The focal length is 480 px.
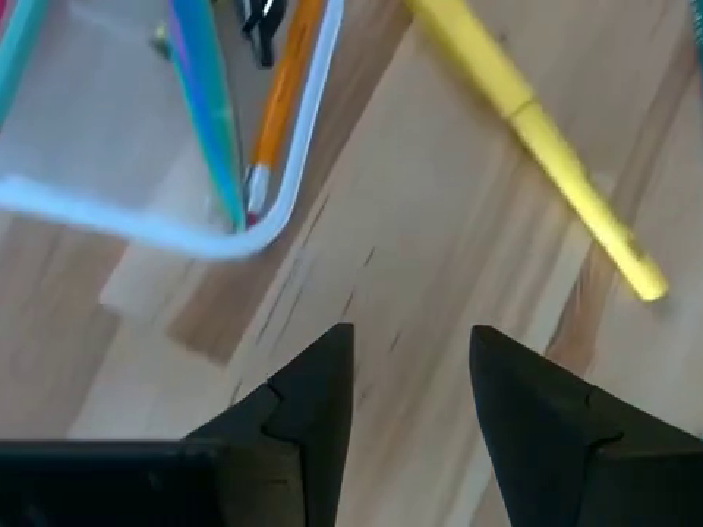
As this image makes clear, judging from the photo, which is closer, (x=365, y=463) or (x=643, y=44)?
(x=365, y=463)

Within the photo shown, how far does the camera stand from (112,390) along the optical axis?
0.458ft

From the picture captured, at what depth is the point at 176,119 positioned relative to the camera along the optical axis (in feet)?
0.49

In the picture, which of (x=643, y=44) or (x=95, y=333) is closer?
(x=95, y=333)

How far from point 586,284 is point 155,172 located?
0.14 m

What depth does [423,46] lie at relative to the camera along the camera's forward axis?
0.16 metres

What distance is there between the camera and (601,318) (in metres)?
0.15

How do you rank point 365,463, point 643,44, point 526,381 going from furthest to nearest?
point 643,44, point 365,463, point 526,381

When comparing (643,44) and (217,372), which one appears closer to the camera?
(217,372)

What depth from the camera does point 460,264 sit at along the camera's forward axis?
150mm

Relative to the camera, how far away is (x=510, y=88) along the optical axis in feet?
0.48

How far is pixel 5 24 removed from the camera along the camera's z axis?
14.8 centimetres

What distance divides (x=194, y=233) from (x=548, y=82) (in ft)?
0.42

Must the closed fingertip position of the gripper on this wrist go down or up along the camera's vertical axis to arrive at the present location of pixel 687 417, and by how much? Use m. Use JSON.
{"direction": "down", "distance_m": 0.030}

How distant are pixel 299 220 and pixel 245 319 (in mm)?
35

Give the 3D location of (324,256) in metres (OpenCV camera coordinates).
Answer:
(-0.008, -0.002, 0.148)

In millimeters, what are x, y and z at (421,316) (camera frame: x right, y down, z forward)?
(22, 17, 147)

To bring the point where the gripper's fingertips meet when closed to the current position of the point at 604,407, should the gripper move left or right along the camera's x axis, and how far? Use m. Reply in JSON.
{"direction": "right", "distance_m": 0.020}

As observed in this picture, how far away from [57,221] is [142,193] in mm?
26

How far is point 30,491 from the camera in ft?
0.12

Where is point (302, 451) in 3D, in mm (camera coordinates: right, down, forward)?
(-6, 23, 58)

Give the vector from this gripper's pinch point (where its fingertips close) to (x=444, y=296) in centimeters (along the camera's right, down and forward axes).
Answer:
(1.3, -1.0, 4.0)

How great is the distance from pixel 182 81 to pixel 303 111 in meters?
0.04

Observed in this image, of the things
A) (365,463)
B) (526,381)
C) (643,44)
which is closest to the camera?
(526,381)

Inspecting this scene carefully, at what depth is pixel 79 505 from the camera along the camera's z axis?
0.120 ft

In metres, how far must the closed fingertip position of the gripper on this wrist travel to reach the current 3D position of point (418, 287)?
0.04

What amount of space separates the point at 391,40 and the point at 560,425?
0.14 metres
